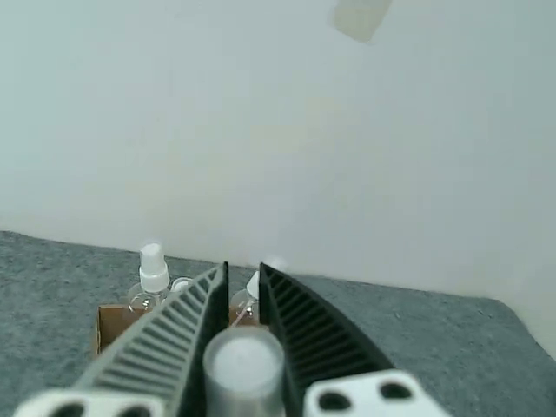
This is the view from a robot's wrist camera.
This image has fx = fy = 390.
I'm trying to tell which is farther from the camera, point (196, 314) or point (420, 79). Tell me briefly.
Point (420, 79) is further away.
Depth to point (466, 169), please. Tell me briefly.
The camera is 633 mm from point (466, 169).
Give me the depth of point (56, 20). Tell me briefly.
It's 424 mm away.
Quick sanity check: point (99, 395) more than 40 mm out from the camera? Return a boolean.
True
What's the depth of point (499, 193) in this frame? Tell me briefly.
The depth is 678 mm.
Tell me how far into the scene point (4, 405) sits, measured from the camera. Tell me briefly.
It's 341 mm away.
Judging from the image, how far is point (420, 79) from point (196, 314)? Tell me briefly.
522 mm
